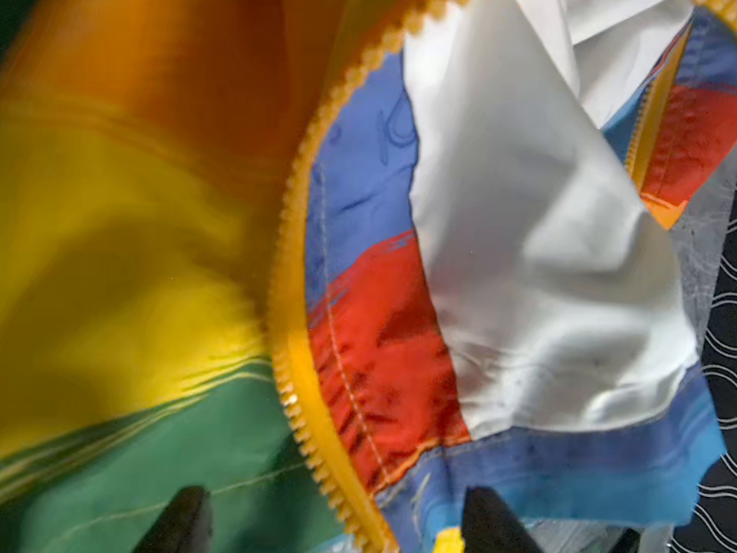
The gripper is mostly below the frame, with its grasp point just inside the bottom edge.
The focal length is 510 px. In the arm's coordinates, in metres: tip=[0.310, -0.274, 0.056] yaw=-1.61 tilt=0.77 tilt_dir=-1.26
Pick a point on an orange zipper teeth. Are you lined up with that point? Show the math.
Orange zipper teeth: pixel (293, 374)
Spot straight below the gripper: (223, 417)
Gap right in the picture ≈ 0.008 m
Gap up in the picture ≈ 0.014 m
Picture right, in the arm's axes = (cos(yaw), sin(yaw)) = (cos(-1.61), sin(-1.61)) = (-0.039, -0.999)
Picture up, in the arm's axes = (-sin(yaw), cos(yaw)) = (0.999, -0.039)
Move = gap right × picture right + gap up × picture up = 0.008 × (-0.039, -0.999) + 0.014 × (0.999, -0.039) = (0.014, -0.009) m
Target = tip + move = (0.310, -0.274) + (0.014, -0.009) = (0.324, -0.283) m
Distance to move = √(0.014² + (-0.009)²) = 0.017 m
Lined up (within 0.02 m)? 0.017 < 0.02, so yes
